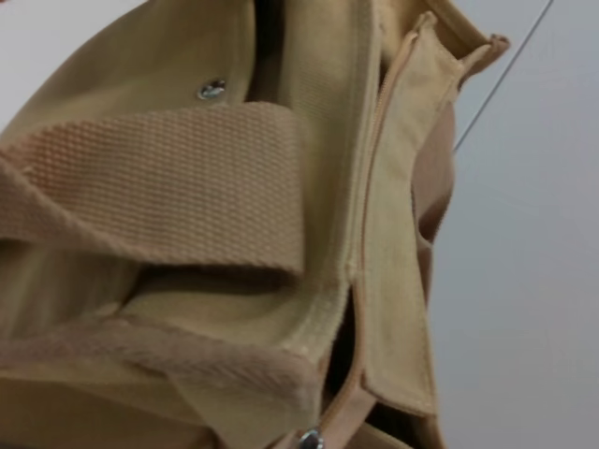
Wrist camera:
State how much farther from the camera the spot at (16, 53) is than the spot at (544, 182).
9.3 cm
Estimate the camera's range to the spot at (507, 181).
54.7 cm
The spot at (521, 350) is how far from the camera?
51.9 cm
